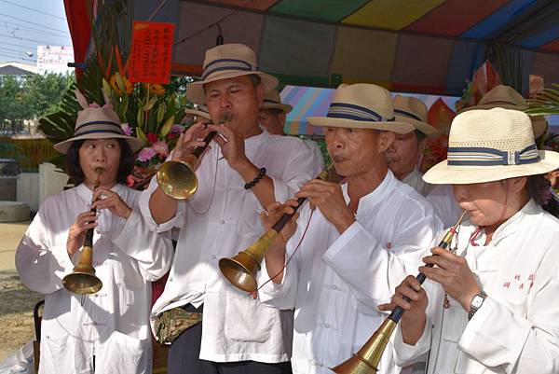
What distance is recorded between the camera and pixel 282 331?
324 cm

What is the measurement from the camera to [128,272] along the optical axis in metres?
3.72

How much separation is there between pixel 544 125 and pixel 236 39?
11.4 feet

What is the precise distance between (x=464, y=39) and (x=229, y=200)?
5.60m

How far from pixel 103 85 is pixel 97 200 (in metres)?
1.70

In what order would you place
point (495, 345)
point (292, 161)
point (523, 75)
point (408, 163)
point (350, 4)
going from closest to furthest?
point (495, 345) < point (292, 161) < point (408, 163) < point (350, 4) < point (523, 75)

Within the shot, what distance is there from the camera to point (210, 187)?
343 cm

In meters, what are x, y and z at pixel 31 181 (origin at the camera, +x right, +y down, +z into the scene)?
(-6.35, -0.14, 17.34)

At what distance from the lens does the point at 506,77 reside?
8.09 m

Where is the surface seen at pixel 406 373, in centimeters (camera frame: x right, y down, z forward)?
(54, 79, 286)

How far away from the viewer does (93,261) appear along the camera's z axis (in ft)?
12.1

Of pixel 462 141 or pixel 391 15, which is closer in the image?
pixel 462 141

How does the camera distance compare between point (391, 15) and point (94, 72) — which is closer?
point (94, 72)

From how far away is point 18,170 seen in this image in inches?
829

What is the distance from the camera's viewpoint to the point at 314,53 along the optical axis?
7547mm

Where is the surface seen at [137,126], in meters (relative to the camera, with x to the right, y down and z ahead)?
(-1.00, -0.43, 4.77)

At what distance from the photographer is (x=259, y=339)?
3.19 m

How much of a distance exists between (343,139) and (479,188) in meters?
0.72

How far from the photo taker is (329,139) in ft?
9.24

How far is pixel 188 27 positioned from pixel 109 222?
11.3ft

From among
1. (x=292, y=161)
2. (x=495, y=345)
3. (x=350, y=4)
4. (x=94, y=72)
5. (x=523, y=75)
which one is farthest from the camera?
(x=523, y=75)

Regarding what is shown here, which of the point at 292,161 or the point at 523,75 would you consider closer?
the point at 292,161

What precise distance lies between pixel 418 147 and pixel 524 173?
228cm
